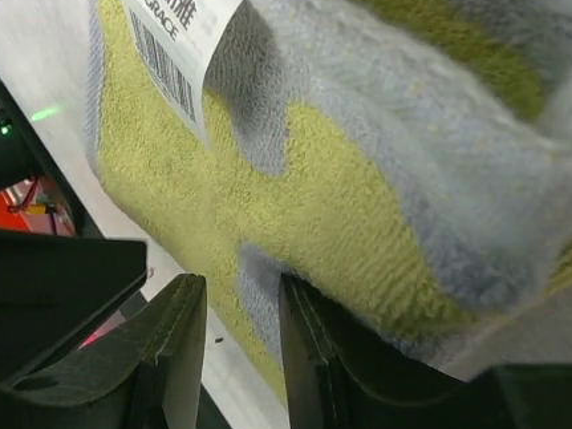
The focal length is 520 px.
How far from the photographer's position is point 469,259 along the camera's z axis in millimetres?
80

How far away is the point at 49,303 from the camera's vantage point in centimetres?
17.4

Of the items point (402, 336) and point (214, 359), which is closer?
point (402, 336)

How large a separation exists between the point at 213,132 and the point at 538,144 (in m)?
0.076

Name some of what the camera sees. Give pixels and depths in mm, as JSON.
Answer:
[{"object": "tag", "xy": [178, 15], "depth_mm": 103}]

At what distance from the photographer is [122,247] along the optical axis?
0.190 metres

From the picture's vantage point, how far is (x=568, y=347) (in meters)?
0.092

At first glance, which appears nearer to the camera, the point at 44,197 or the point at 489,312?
the point at 489,312

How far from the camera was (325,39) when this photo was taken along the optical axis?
3.22 inches

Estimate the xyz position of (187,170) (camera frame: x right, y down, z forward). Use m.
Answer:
(-0.028, -0.012, 0.145)

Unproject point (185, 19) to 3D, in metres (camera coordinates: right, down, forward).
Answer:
(-0.020, -0.039, 0.102)

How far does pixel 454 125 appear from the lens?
0.072 m

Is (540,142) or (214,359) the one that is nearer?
(540,142)

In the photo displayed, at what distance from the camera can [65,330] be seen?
0.568ft

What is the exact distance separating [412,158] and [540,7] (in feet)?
0.085

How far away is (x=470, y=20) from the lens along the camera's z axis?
0.073 m

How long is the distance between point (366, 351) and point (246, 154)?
0.053 meters

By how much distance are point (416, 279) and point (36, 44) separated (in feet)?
0.871
